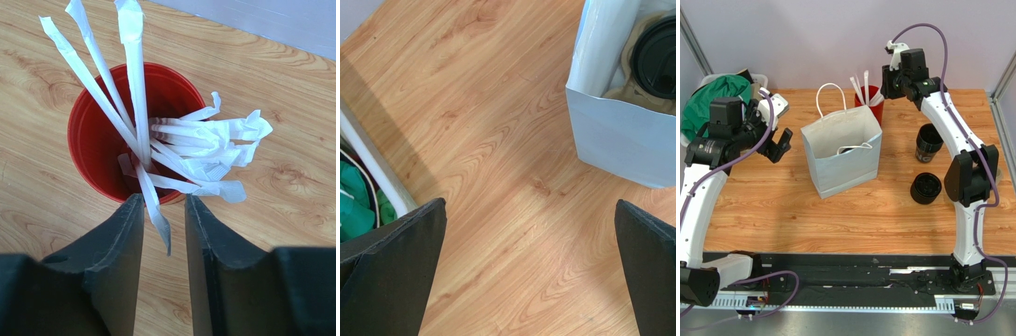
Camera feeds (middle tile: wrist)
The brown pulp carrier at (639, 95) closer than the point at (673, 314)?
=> no
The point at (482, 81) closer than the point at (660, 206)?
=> no
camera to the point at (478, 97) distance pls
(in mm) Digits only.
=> 468
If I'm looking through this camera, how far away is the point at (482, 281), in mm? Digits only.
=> 435
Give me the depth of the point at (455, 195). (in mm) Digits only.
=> 460
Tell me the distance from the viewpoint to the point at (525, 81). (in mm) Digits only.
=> 450
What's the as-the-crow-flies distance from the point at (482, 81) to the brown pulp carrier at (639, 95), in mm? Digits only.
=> 230
